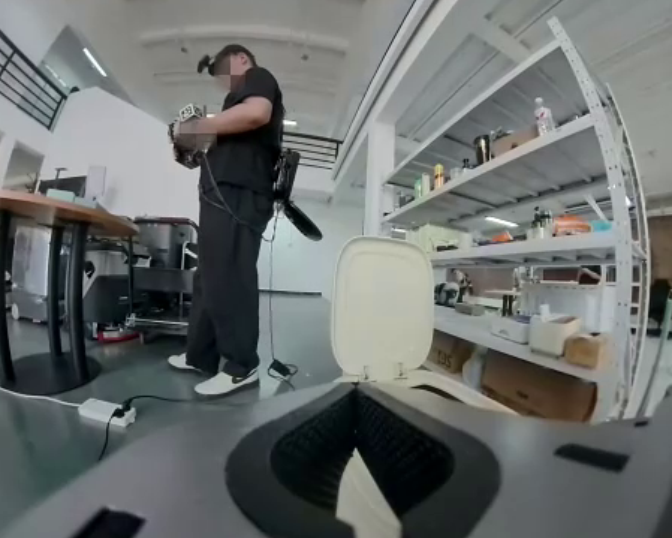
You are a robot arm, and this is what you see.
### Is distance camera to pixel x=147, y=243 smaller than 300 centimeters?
yes

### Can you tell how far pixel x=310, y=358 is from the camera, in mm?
1429 millimeters

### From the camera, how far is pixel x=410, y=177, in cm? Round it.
197 centimeters

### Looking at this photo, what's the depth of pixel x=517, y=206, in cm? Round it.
123 centimeters

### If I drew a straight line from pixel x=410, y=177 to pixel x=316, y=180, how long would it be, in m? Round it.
2.65 meters

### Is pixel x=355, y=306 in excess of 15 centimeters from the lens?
yes

